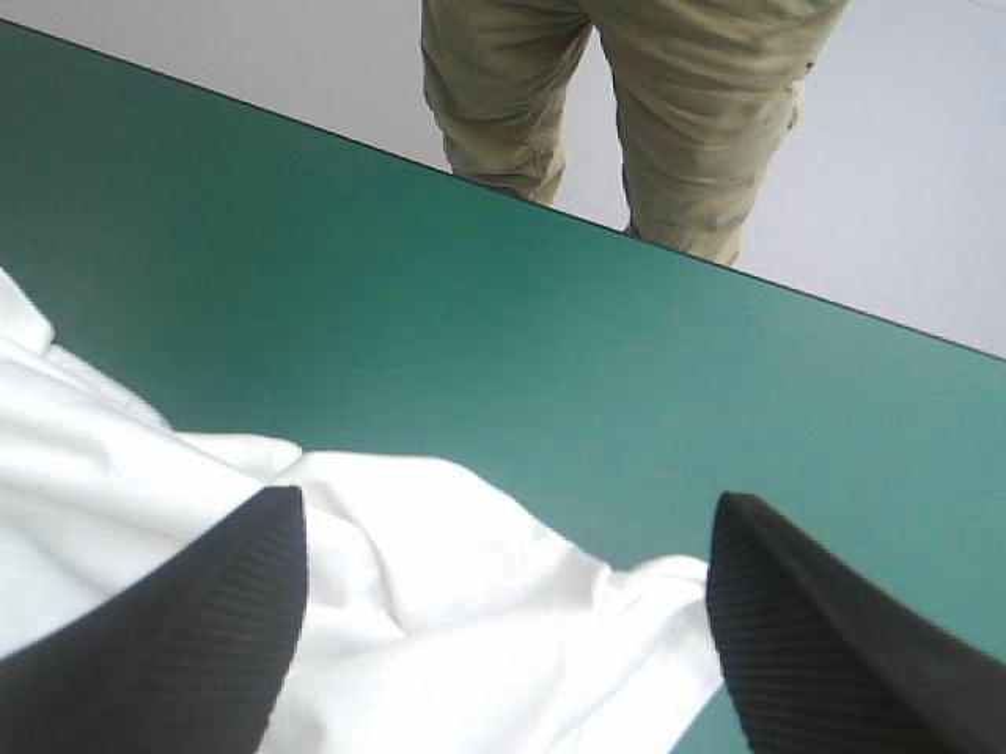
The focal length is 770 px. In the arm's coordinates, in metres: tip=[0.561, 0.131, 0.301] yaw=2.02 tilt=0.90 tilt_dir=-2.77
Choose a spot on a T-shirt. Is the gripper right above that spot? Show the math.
T-shirt: at (442, 630)
Where the gripper would land: (445, 688)
Error right in the picture ≈ -0.002 m
Error up in the picture ≈ 0.019 m
Picture right, in the arm's axes = (cos(yaw), sin(yaw)) = (cos(2.02), sin(2.02)) = (-0.434, 0.901)
Picture up, in the arm's axes = (-sin(yaw), cos(yaw)) = (-0.901, -0.434)
Move = error right × picture right + error up × picture up = -0.002 × (-0.434, 0.901) + 0.019 × (-0.901, -0.434) = (-0.016, -0.010) m
New position = tip + move = (0.561, 0.131) + (-0.016, -0.010) = (0.545, 0.121) m
Length of the move = √((-0.016)² + (-0.010)²) = 0.019 m
Lined up (within 0.02 m)? 0.019 < 0.02, so yes
